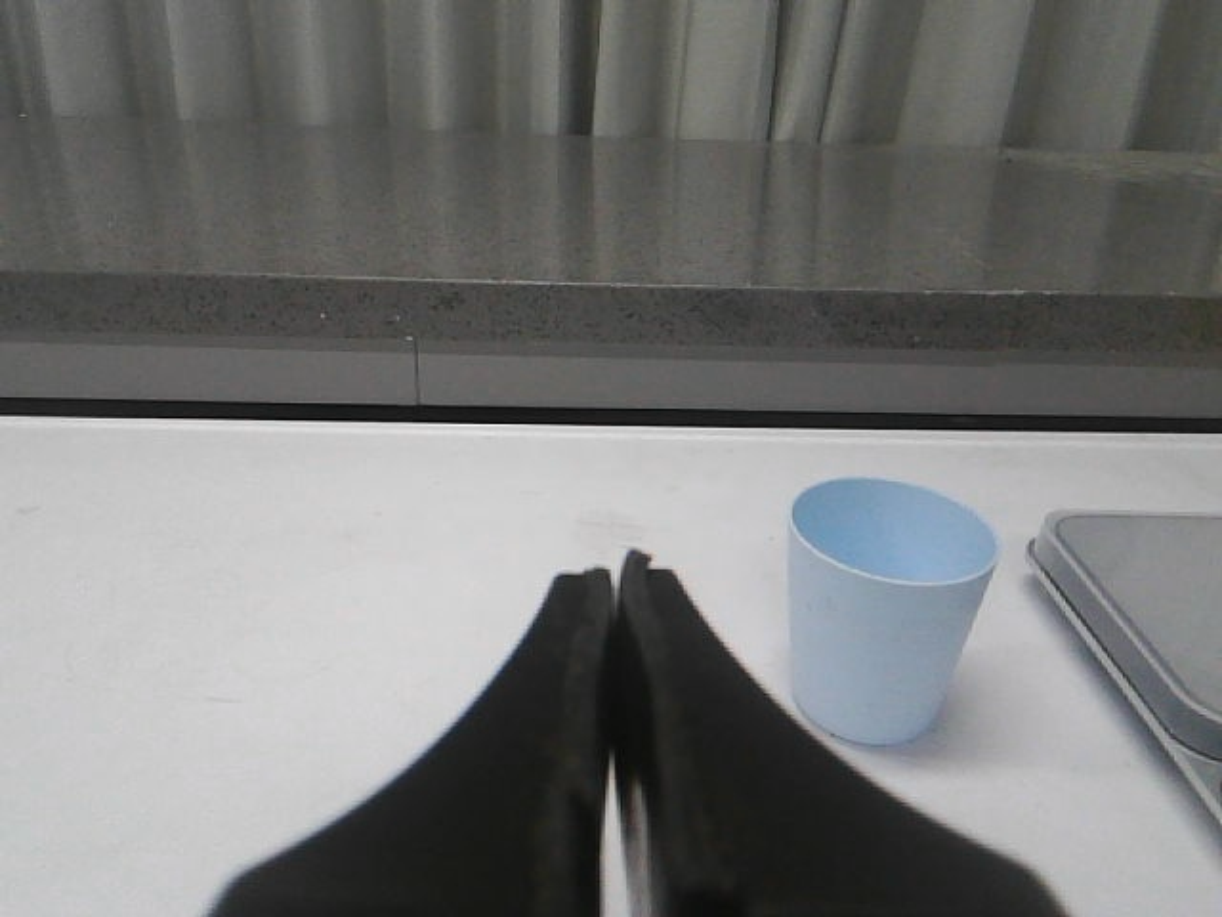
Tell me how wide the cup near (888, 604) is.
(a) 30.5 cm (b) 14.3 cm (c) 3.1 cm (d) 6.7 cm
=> d
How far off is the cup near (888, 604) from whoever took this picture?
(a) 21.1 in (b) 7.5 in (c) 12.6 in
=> c
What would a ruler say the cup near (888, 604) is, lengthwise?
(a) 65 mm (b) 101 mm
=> b
